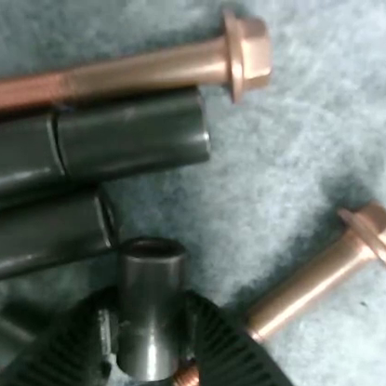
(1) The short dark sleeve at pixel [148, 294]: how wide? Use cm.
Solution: 1.7 cm
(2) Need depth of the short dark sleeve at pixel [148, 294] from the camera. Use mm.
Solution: 100 mm
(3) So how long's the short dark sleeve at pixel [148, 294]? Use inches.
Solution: 1.4 in
